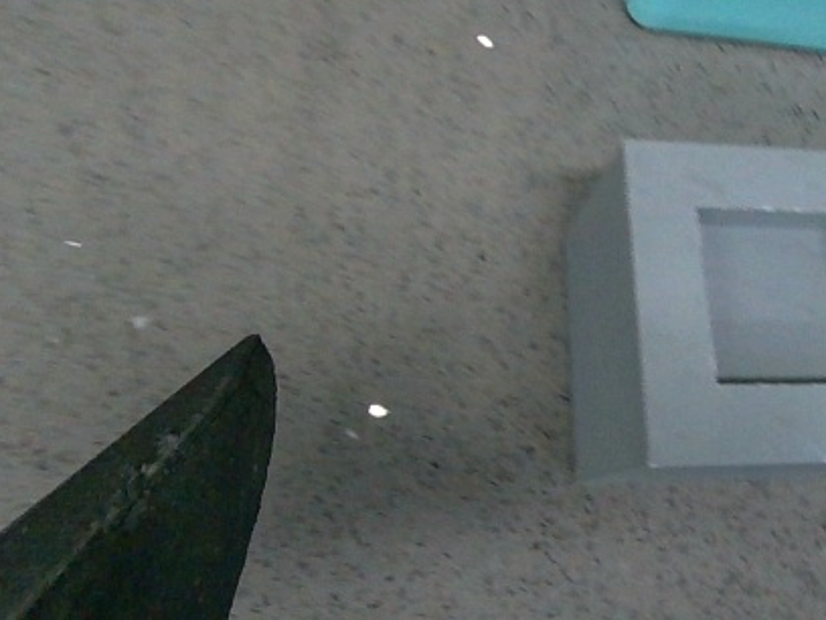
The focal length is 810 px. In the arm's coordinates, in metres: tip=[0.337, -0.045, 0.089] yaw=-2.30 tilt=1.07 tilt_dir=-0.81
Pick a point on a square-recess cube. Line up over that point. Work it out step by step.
Square-recess cube: at (754, 304)
Spot straight below the gripper: (454, 556)
Gap right in the picture ≈ 0.077 m
Gap up in the picture ≈ 0.062 m
Picture right, in the arm's axes = (cos(yaw), sin(yaw)) = (cos(-2.30), sin(-2.30)) = (-0.666, -0.746)
Picture up, in the arm's axes = (-sin(yaw), cos(yaw)) = (0.746, -0.666)
Move = gap right * picture right + gap up * picture up = 0.077 * (-0.666, -0.746) + 0.062 * (0.746, -0.666) = (-0.005, -0.099) m
Goal = tip + move = (0.337, -0.045) + (-0.005, -0.099) = (0.332, -0.144) m
Distance to move = sqrt((-0.005)^2 + (-0.099)^2) = 0.099 m
Lined up to begin with (within 0.02 m)? 0.099 >= 0.02, so no
